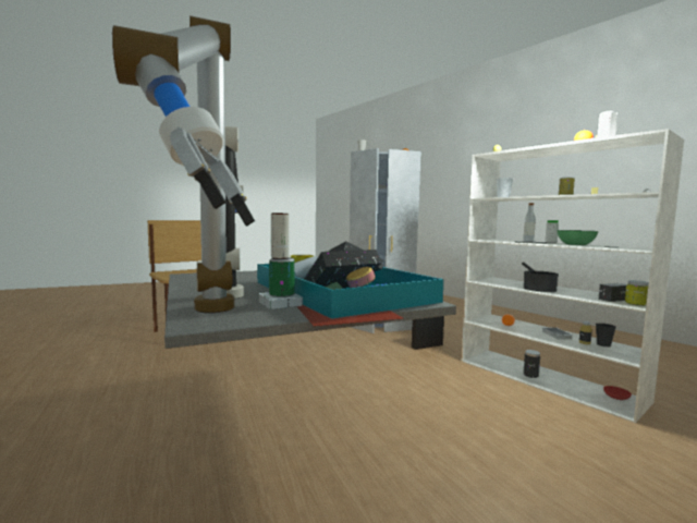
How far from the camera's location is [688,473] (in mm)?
1345

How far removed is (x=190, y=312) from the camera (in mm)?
1017

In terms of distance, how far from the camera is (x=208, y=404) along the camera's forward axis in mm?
1777

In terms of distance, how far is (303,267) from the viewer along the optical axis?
4.230 ft

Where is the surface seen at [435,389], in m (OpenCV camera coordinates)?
(0.456, 0.673, 1.973)

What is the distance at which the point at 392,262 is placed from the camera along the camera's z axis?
113.91 inches

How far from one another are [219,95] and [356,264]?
0.624m

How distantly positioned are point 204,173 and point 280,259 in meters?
0.592

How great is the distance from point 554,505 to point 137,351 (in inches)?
94.49

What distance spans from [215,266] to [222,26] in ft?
1.912

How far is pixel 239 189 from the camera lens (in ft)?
1.974

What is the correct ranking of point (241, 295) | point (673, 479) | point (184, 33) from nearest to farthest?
1. point (184, 33)
2. point (241, 295)
3. point (673, 479)

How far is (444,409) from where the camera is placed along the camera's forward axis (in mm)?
1772

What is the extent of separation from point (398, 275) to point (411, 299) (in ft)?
0.837

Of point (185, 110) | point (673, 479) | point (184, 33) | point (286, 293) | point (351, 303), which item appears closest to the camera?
point (185, 110)

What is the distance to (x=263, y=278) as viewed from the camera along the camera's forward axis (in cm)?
141.4

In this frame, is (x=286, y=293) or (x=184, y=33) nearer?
(x=184, y=33)

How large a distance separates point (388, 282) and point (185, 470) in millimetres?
978

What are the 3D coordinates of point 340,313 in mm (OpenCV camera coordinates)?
(-21, 135, 981)

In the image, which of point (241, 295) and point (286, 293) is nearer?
point (286, 293)

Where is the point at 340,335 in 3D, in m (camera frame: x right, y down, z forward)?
(-0.062, 0.561, 2.860)

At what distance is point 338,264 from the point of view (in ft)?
3.932

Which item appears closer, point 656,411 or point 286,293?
point 286,293
